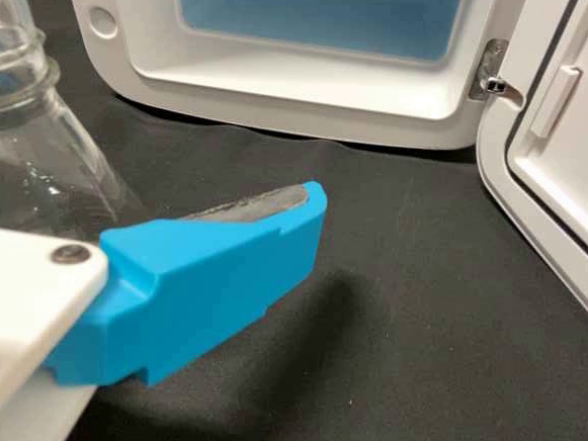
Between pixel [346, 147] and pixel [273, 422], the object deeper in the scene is pixel [346, 147].
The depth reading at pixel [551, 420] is 0.168 m.
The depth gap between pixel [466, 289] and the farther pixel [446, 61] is 0.101 m.
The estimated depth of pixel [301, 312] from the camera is 0.197 m.
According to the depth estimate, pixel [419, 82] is 0.304 m from the camera.
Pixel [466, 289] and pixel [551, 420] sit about 0.062 m from each other.
